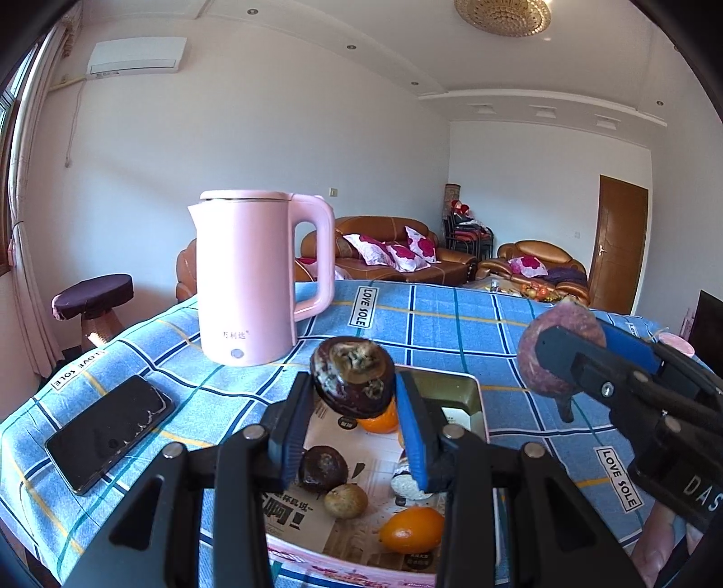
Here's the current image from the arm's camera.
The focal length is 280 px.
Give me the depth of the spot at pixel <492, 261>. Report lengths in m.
about 3.230 metres
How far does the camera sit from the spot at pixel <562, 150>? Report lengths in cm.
about 274.0 centimetres
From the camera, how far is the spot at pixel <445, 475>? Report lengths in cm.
about 6.4 centimetres
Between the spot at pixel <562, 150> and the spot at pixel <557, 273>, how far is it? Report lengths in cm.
about 203.1 centimetres
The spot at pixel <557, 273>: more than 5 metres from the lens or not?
no
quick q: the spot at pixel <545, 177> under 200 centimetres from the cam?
no
